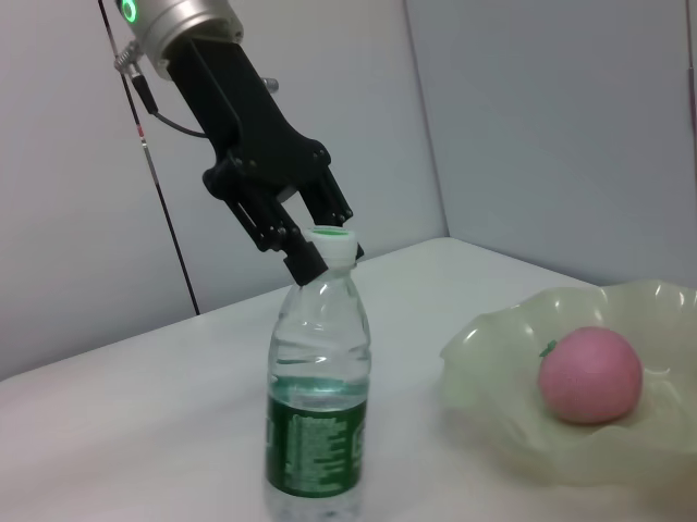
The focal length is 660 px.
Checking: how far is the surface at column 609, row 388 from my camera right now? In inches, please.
It's 16.4 inches away.
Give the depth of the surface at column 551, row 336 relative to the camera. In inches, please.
About 20.0 inches.
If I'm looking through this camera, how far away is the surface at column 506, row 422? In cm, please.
38.9 centimetres.
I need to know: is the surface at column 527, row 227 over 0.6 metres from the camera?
yes
